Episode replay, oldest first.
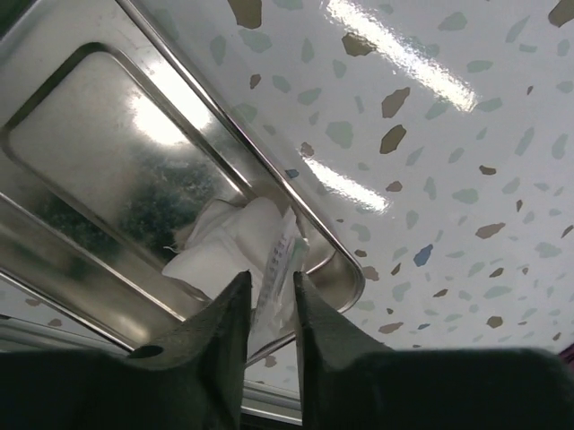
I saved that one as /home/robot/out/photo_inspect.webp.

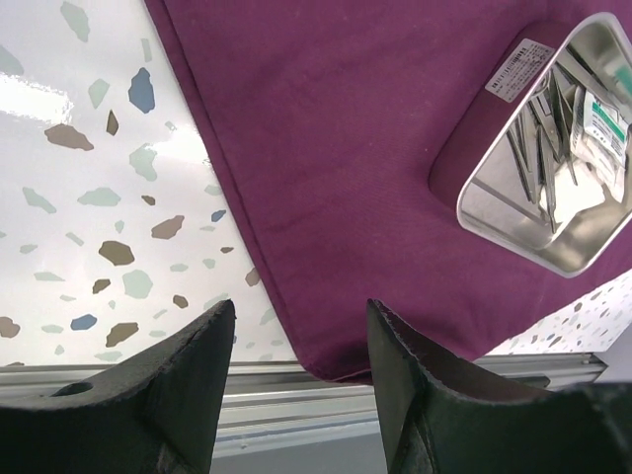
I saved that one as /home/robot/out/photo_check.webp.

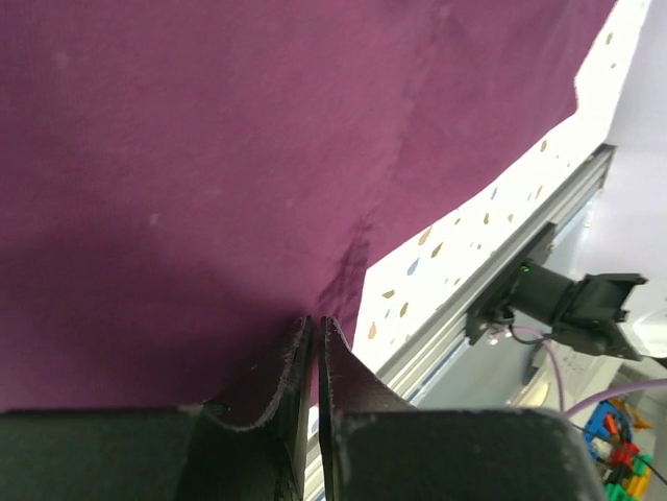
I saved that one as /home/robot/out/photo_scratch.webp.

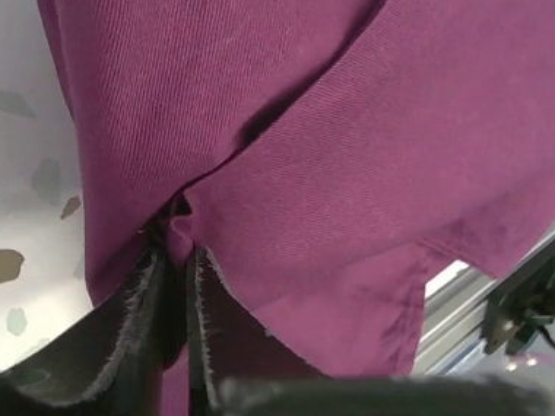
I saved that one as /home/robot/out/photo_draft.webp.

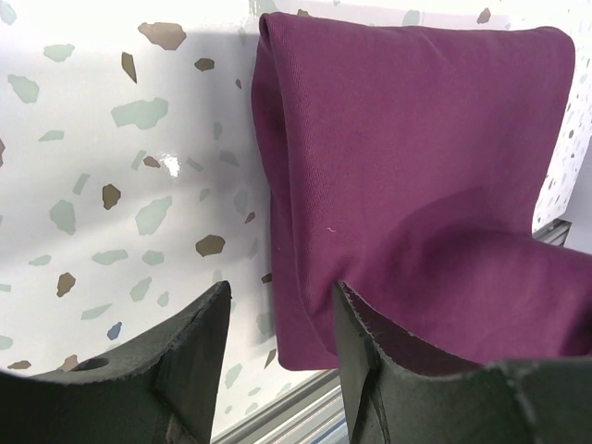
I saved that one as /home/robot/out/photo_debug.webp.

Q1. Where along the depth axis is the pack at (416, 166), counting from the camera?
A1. about 21.0 centimeters

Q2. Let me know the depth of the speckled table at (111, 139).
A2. about 16.5 centimeters

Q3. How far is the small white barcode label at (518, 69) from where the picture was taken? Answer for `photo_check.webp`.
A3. about 25.6 centimeters

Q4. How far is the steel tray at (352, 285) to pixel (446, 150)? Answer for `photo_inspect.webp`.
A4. about 10.6 centimeters

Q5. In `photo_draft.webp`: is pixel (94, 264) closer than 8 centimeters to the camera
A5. no

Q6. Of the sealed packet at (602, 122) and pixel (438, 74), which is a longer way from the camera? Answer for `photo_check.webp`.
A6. the sealed packet at (602, 122)

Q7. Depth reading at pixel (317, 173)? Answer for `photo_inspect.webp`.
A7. about 22.4 centimeters

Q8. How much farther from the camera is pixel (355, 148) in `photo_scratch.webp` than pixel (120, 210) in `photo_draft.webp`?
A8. 2.9 centimeters

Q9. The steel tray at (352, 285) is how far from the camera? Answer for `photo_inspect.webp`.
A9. about 22.4 centimeters

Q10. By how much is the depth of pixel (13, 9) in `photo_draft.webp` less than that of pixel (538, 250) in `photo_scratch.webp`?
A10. 39.0 centimeters

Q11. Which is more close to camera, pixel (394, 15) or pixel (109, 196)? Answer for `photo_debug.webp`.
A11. pixel (109, 196)

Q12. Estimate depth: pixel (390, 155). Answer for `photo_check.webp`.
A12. about 27.7 centimeters

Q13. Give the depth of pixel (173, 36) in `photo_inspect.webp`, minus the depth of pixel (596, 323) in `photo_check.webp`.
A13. -44.1 centimeters

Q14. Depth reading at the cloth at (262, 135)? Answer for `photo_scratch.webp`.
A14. about 12.2 centimeters

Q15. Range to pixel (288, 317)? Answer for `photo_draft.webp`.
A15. about 20.3 centimeters

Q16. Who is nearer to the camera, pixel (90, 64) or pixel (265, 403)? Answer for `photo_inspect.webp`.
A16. pixel (90, 64)

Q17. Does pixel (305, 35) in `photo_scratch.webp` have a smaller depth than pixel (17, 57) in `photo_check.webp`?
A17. yes

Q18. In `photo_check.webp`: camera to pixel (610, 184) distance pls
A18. about 36.2 centimeters

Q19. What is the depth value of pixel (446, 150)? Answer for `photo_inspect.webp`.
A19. about 22.5 centimeters

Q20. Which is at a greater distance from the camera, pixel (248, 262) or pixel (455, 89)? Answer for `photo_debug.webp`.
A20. pixel (248, 262)

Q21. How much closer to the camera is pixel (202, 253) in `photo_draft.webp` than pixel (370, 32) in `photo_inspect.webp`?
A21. 4.8 centimeters

